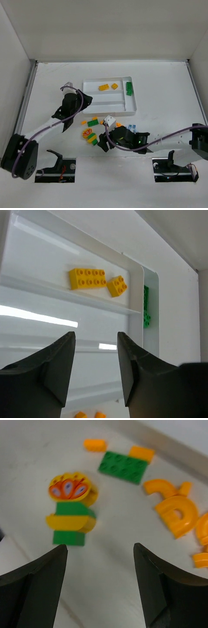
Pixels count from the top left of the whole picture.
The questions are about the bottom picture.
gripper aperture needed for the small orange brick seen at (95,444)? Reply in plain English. The span of the small orange brick seen at (95,444) from edge to edge is 1.7 centimeters.
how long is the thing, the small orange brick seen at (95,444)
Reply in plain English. From one end to the other, the small orange brick seen at (95,444) is roughly 3.4 centimeters.
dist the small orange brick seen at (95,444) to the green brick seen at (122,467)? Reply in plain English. distance from the small orange brick seen at (95,444) to the green brick seen at (122,467) is roughly 5.4 centimeters
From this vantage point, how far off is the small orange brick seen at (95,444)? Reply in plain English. The distance from the camera to the small orange brick seen at (95,444) is 24.3 centimeters.
